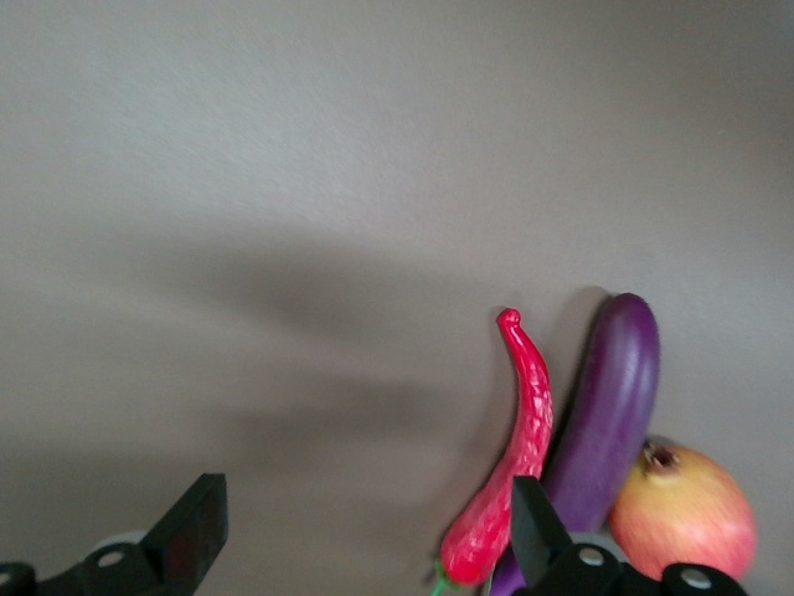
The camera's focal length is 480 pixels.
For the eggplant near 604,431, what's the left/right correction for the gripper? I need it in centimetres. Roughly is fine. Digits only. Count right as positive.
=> +12
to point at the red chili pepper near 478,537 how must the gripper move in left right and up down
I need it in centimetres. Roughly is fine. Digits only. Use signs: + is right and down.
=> [+5, +8]
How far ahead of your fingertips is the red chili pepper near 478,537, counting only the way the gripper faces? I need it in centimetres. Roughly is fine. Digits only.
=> 10
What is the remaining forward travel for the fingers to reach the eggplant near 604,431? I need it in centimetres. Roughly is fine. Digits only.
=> 10
